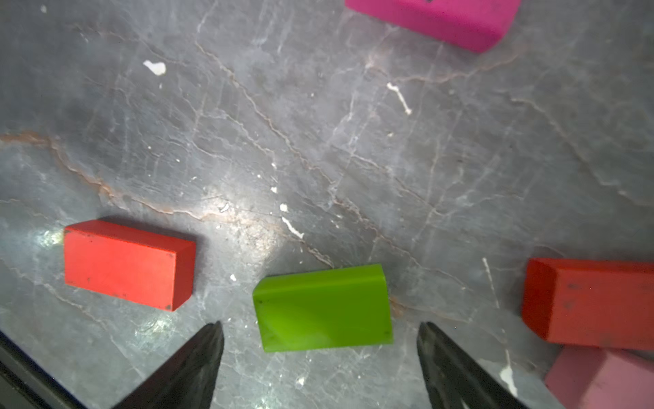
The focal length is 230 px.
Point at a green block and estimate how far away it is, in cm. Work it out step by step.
Location: (328, 308)
Endpoints: (257, 318), (388, 303)
Size in the image = sqrt((388 - 257)^2 + (318 - 303)^2) = 132 px
Real size: about 5.8 cm
Distance = focal length * real size / size in the image = 230 * 5.8 / 132 = 10.1 cm
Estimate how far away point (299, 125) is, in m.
0.106
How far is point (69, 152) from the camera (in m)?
0.122
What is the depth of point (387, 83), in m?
0.099
